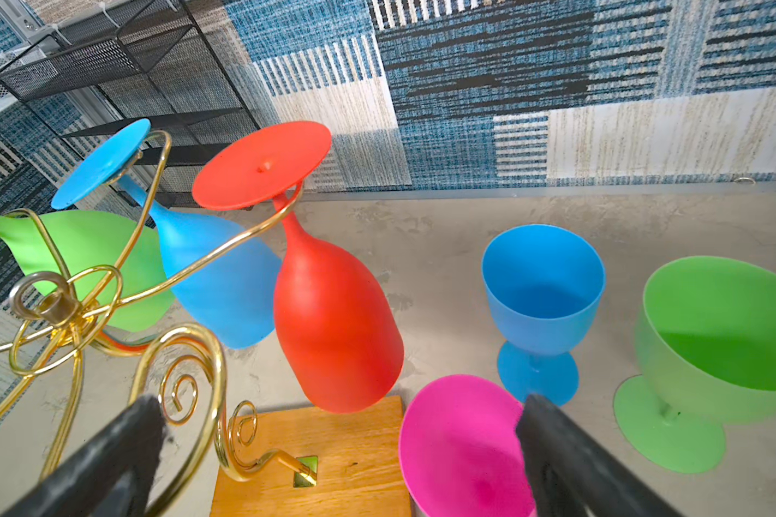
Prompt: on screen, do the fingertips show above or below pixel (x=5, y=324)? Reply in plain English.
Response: The fingertips appear below pixel (x=5, y=324) in the image.

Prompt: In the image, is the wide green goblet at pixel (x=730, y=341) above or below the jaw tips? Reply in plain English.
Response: The wide green goblet at pixel (x=730, y=341) appears above the jaw tips in the image.

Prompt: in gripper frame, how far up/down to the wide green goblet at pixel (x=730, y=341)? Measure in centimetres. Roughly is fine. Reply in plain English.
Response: Move 11cm down.

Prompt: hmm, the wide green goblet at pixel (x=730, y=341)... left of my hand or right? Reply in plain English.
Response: Right.

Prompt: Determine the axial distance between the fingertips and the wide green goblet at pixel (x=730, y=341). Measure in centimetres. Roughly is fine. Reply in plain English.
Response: About 13cm, forward only.

